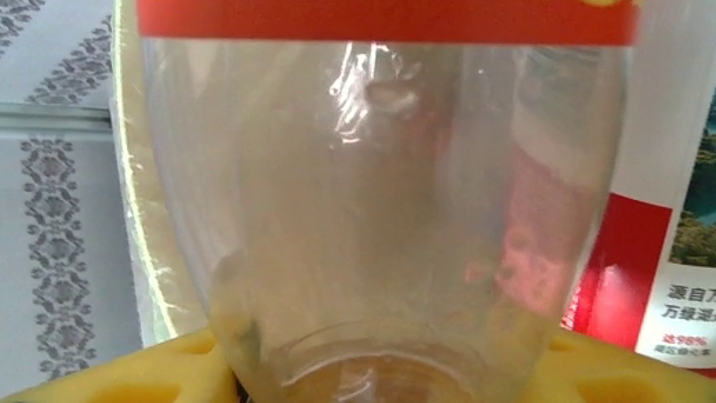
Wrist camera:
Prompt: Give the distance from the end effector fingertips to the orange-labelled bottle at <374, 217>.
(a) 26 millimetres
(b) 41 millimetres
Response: b

